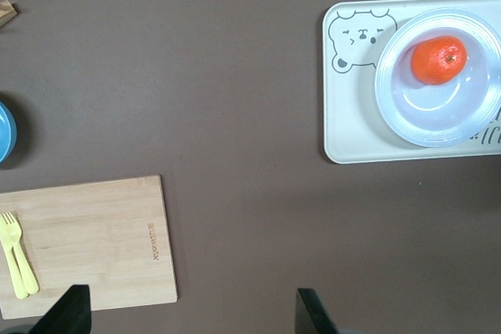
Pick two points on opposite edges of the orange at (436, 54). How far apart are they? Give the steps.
Real span ≈ 7.1 cm
Opposite edges: (431, 38), (445, 81)
Span in pixels = √((445 - 431)² + (81 - 38)²) = 45 px
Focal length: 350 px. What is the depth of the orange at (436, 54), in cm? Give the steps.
Depth = focal length · real span / span in pixels = 350 · 7.1 / 45 = 55.2 cm
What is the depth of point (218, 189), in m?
0.62
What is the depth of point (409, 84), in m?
0.59
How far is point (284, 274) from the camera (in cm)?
64.8
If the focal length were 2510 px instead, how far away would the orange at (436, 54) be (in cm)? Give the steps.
Depth = focal length · real span / span in pixels = 2510 · 7.1 / 45 = 396.0 cm
